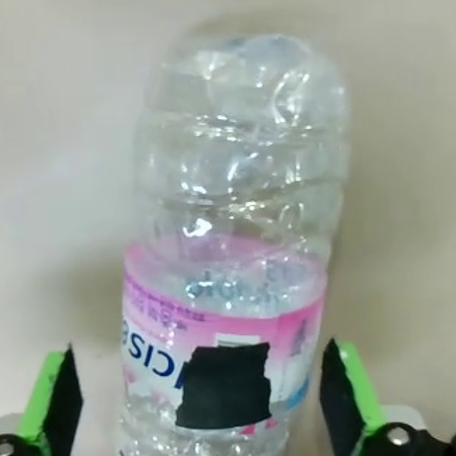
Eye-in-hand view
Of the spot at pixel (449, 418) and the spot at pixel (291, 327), the spot at pixel (449, 418) is lower.
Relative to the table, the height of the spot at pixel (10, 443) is seven centimetres.
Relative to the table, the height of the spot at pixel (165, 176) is four centimetres.
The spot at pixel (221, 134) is four centimetres above the table.
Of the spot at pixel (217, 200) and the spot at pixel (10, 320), the spot at pixel (217, 200) is higher.
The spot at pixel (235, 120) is four centimetres above the table.
